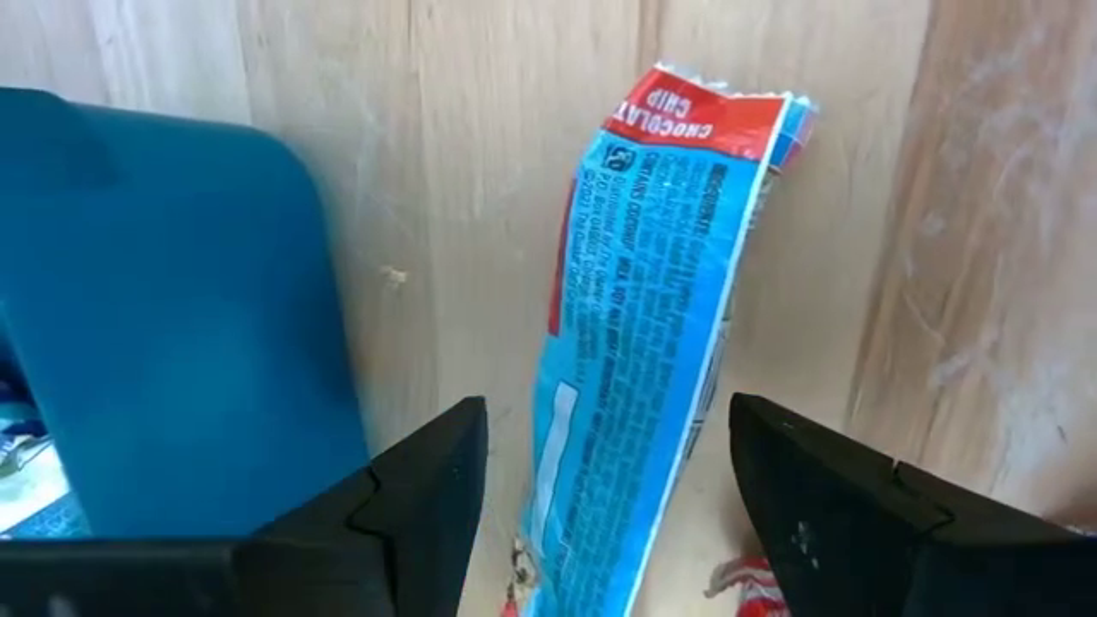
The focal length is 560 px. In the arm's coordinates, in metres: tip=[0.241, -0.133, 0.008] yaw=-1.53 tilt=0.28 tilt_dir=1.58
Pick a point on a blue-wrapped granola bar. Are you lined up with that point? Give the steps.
Blue-wrapped granola bar: at (643, 343)
Going straight down, the gripper lands at: (604, 411)
Gap right in the picture ≈ 0.008 m
Gap up in the picture ≈ 0.016 m
Picture right, in the arm's axes = (cos(yaw), sin(yaw)) = (cos(-1.53), sin(-1.53)) = (0.041, -0.999)
Picture up, in the arm's axes = (-sin(yaw), cos(yaw)) = (0.999, 0.041)
Move = gap right × picture right + gap up × picture up = 0.008 × (0.041, -0.999) + 0.016 × (0.999, 0.041) = (0.016, -0.007) m
Target = tip + move = (0.241, -0.133) + (0.016, -0.007) = (0.257, -0.140) m
Length of the move = √(0.016² + (-0.007)²) = 0.017 m
Lined up (within 0.02 m)? 0.017 < 0.02, so yes
